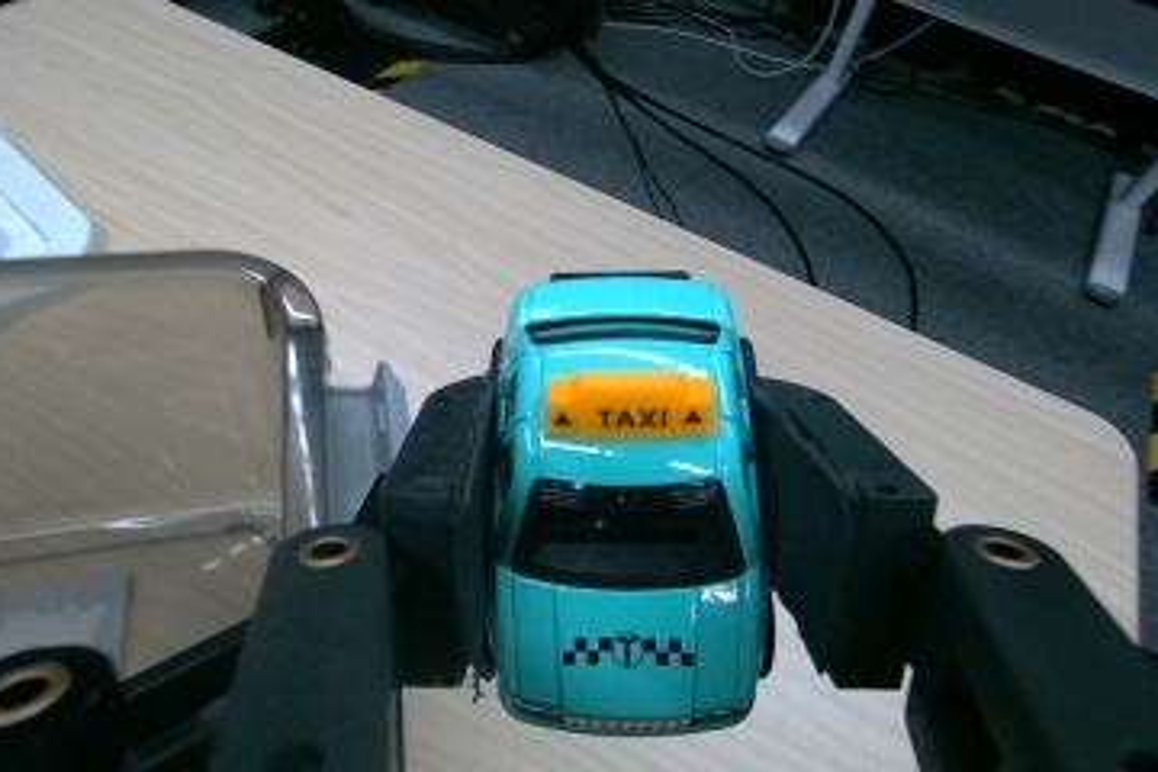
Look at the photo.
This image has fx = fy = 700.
the little teal toy taxi overall length (cm) = 6.1
object width the little teal toy taxi (cm) = 3.2
